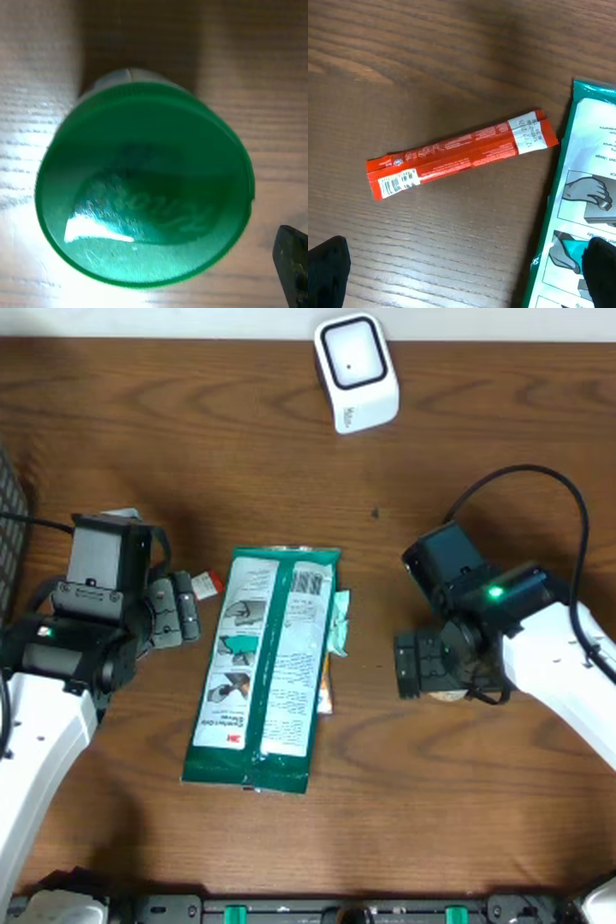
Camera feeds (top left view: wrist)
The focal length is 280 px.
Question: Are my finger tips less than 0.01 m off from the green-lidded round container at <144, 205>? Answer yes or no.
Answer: no

